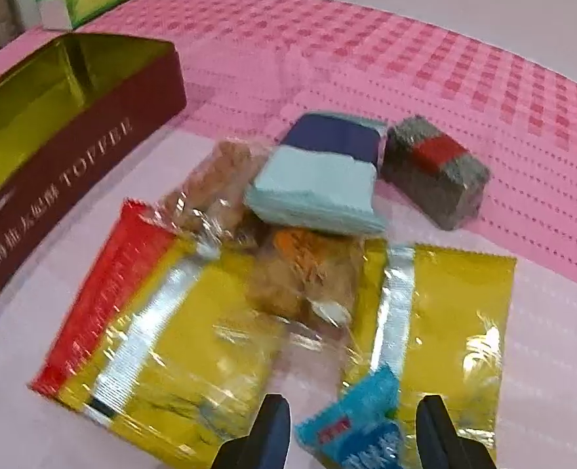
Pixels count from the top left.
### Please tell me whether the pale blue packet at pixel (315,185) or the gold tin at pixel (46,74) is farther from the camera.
gold tin

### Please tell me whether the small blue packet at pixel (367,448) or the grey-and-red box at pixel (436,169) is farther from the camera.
grey-and-red box

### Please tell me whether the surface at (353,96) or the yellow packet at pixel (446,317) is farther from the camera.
surface at (353,96)

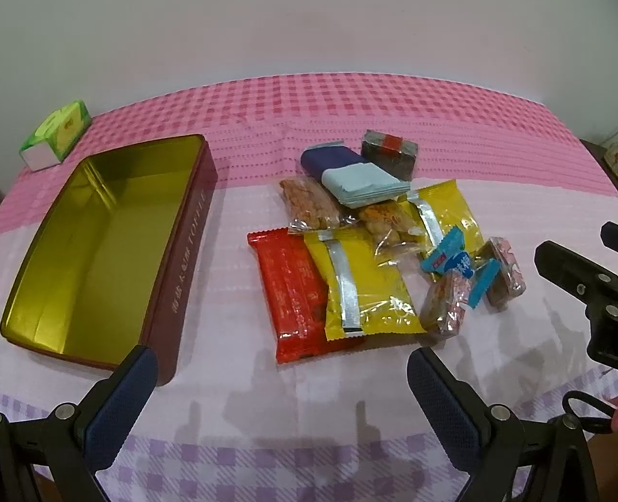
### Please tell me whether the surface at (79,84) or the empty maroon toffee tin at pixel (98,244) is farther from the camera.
surface at (79,84)

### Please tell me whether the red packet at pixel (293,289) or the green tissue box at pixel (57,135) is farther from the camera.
green tissue box

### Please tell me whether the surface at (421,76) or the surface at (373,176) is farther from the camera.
surface at (421,76)

